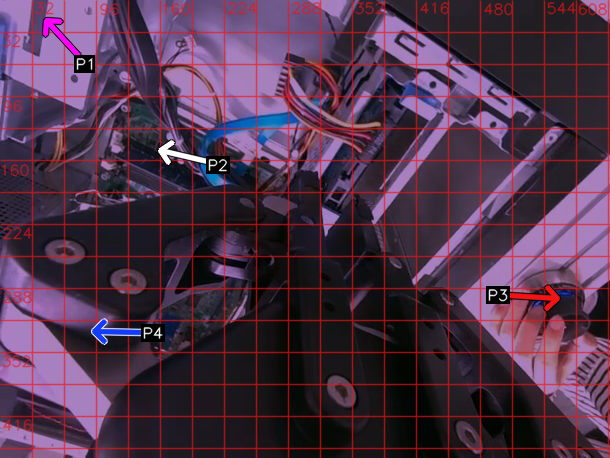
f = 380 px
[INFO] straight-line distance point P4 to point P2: 0.294 meters
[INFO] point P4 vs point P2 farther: point P2
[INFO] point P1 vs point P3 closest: point P1
